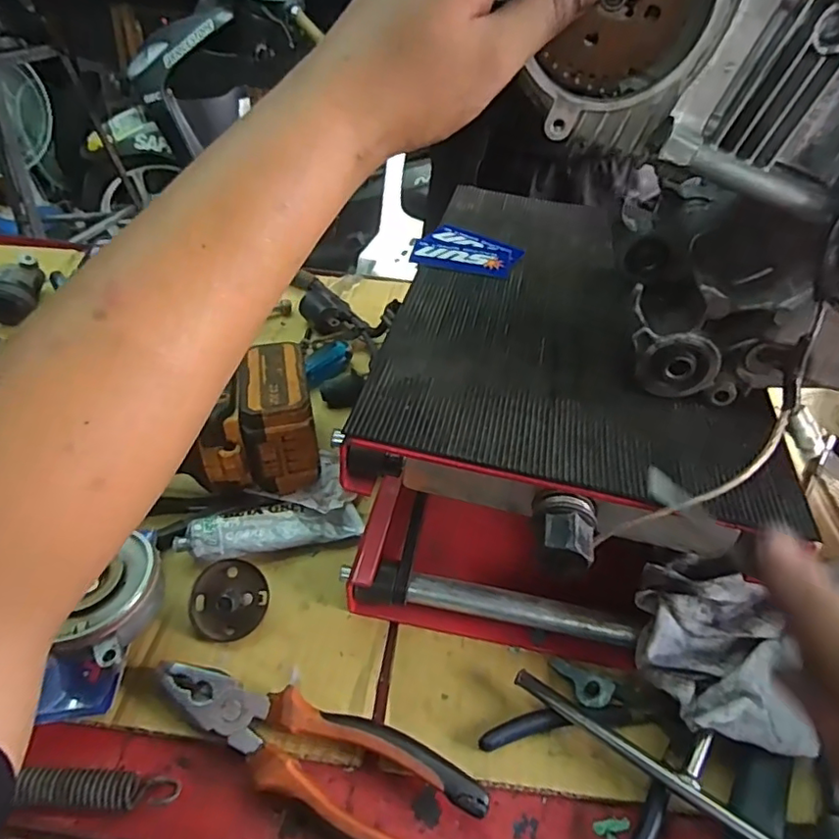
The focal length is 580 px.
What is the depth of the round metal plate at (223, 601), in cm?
37.4
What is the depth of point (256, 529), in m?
0.401
